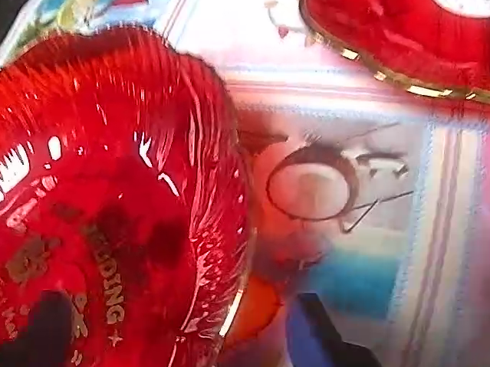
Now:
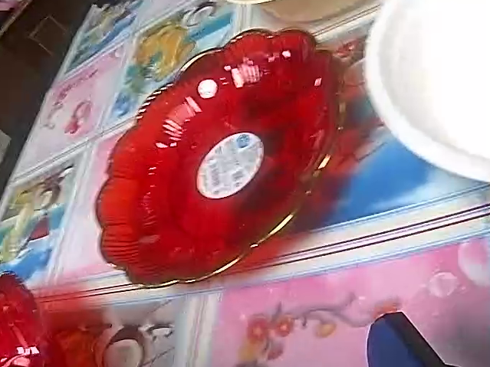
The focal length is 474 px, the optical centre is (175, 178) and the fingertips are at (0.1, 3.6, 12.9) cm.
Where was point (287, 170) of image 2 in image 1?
out of view
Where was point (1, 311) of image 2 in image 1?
[150, 66]
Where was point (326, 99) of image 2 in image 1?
out of view
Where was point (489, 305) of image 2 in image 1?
out of view
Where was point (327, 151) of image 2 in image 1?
out of view
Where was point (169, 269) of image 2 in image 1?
[431, 74]
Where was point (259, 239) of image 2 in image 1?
out of view
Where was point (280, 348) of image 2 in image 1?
out of view
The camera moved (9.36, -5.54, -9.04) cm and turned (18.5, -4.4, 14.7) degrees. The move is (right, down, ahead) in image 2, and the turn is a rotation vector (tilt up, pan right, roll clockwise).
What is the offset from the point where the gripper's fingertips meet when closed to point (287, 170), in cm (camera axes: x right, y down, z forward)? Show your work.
Match in image 1: out of view, so can't triangulate
Depth by eye ~ 23.7 cm
Right of the camera = (x - centre x) * depth / focal length = (287 - 175) * 23.7 / 474 = 5.6 cm
Down from the camera = (y - centre y) * depth / focal length = (170 - 178) * 23.7 / 474 = -0.4 cm
Offset = (right, down, depth) - fingertips = (5.6, -0.4, 23.7) - (0.1, 3.6, 12.9) = (5.5, -4.0, 10.8) cm
Between the fingers? no
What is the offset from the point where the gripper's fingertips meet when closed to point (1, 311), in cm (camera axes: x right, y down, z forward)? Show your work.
Match in image 1: (150, 66)
Lens distortion: too large to triangulate
Depth by eye ~ 24.8 cm
Right of the camera ~ -9.8 cm
Down from the camera ~ 7.5 cm
Offset = (right, down, depth) - fingertips = (-9.8, 7.5, 24.8) - (0.1, 3.6, 12.9) = (-9.9, 3.9, 11.9) cm
Between the fingers? no
